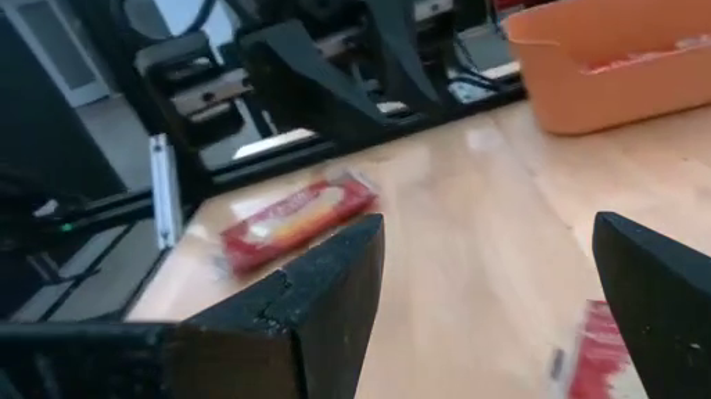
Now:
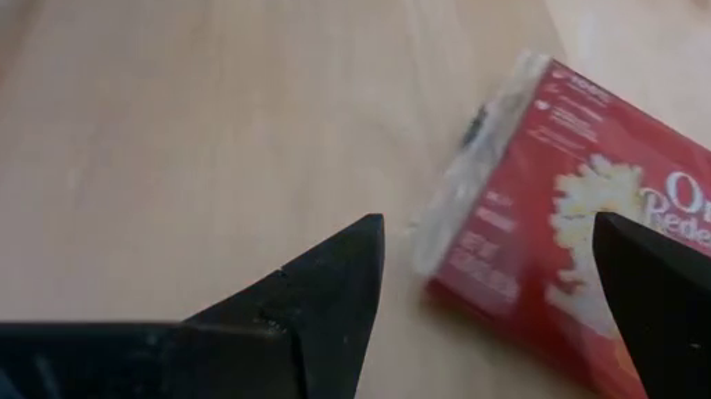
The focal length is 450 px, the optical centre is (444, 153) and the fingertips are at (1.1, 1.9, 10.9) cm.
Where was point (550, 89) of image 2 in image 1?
[593, 322]
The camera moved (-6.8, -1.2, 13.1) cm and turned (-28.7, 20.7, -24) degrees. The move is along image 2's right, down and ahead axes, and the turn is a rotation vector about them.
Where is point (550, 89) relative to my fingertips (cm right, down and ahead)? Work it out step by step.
Same point in image 1: (593, 322)
Lens distortion: small
Without the rotation = (593, 322) rotated by (28.7, -20.7, 24) degrees = (395, 100)
Shift in x = 395 - 550 = -155 px
Pixels from centre = 395 - 444 = -49 px
Depth = (focal length · move right - pixels from centre · move ahead) / shift = (450 · (-6.8) - (-49) · 13.1) / (-155) = (-3060 - (-641.9)) / (-155) = -2418.1 / (-155) = 15.6 cm
Right of the camera = (x - centre x) · depth / focal length = (550 - 444) · 15.6 / 450 = 3.7 cm
Down from the camera = (y - centre y) · depth / focal length = (89 - 153) · 15.6 / 450 = -2.2 cm
Offset = (right, down, depth) - fingertips = (3.7, -2.2, 15.6) - (1.1, 1.9, 10.9) = (2.6, -4.1, 4.7) cm
Between the fingers? no
